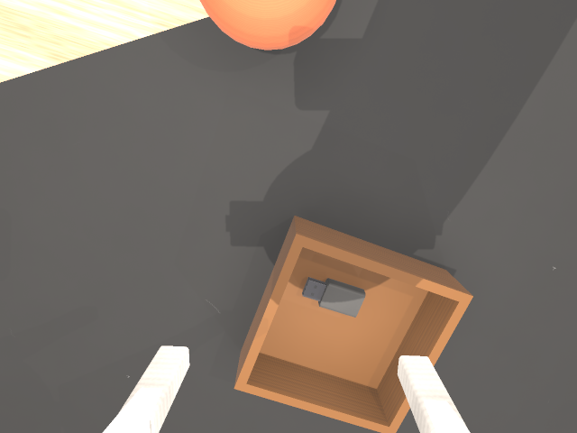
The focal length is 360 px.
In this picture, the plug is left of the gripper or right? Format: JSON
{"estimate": "right"}
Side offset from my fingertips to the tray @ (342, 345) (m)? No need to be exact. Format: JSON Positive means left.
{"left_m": -0.03}
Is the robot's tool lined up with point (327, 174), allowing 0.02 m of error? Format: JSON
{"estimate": false}
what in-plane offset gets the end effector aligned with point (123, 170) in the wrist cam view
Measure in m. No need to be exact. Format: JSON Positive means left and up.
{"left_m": 0.10, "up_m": 0.05}
